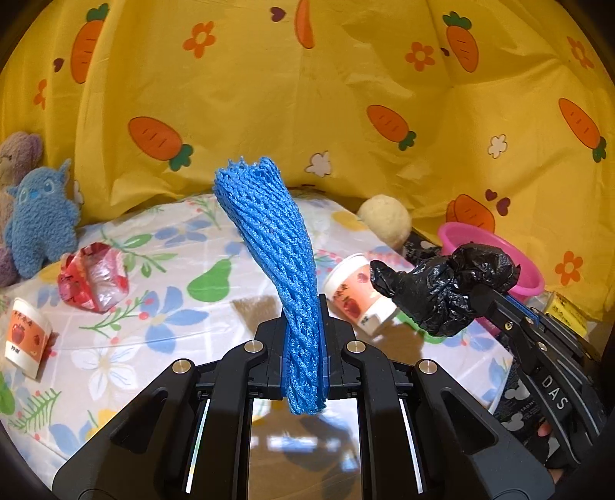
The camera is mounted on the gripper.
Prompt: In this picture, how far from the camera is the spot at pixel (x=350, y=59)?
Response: 42.2 cm

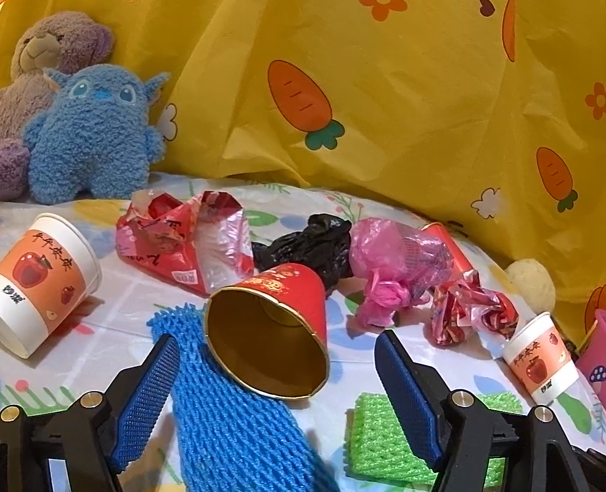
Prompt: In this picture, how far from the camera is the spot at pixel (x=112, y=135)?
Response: 31.1 cm

